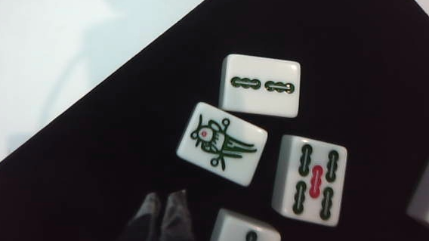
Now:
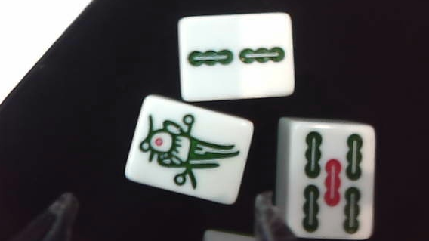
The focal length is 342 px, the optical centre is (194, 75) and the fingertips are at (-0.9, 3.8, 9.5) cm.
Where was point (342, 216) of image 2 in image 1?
[320, 206]
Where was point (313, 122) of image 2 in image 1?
[308, 138]
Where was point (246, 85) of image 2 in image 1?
[267, 105]
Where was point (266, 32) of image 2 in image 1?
[284, 72]
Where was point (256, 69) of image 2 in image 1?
[274, 96]
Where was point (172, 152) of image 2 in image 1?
[212, 143]
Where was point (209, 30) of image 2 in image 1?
[247, 64]
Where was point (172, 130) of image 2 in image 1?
[214, 127]
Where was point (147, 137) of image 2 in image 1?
[197, 129]
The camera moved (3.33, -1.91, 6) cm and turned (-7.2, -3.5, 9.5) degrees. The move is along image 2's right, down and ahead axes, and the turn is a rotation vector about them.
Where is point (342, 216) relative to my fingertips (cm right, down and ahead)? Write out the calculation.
In image 1: (320, 206)
Lens distortion: small
Corrected for the turn = (320, 206) rotated by (7.2, 3.5, -9.5) degrees = (356, 138)
Parallax in y = 138 − 216 = -78 px
Pixels from centre = 138 − 75 = 63 px
Depth = (focal length × move down − pixels from centre × move ahead) ÷ parallax = (342 × (-1.91) − 63 × 6) ÷ (-78) = (-653.22 − 378) ÷ (-78) = -1031.22 ÷ (-78) = 13.2 cm
Right of the camera = (x − centre x) × depth ÷ focal length = (342 − 194) × 13.2 ÷ 342 = 5.7 cm
Down from the camera = (y − centre y) × depth ÷ focal length = (216 − 75) × 13.2 ÷ 342 = 5.4 cm
Offset = (right, down, depth) − fingertips = (5.7, 5.4, 13.2) − (-0.9, 3.8, 9.5) = (6.6, 1.6, 3.7) cm
Between the fingers? no
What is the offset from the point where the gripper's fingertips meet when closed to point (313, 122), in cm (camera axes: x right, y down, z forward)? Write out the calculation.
In image 1: (308, 138)
Lens distortion: small
Corrected for the turn = (308, 138) rotated by (7.2, 3.5, -9.5) degrees = (336, 74)
Parallax in y = 74 − 122 = -48 px
Pixels from centre = 74 − 75 = -1 px
Depth = (focal length × move down − pixels from centre × move ahead) ÷ parallax = (342 × (-1.91) − (-1) × 6) ÷ (-48) = (-653.22 − (-6)) ÷ (-48) = -647.22 ÷ (-48) = 13.5 cm
Right of the camera = (x − centre x) × depth ÷ focal length = (313 − 194) × 13.5 ÷ 342 = 4.7 cm
Down from the camera = (y − centre y) × depth ÷ focal length = (122 − 75) × 13.5 ÷ 342 = 1.9 cm
Offset = (right, down, depth) − fingertips = (4.7, 1.9, 13.5) − (-0.9, 3.8, 9.5) = (5.6, -1.9, 4.0) cm
Between the fingers? no
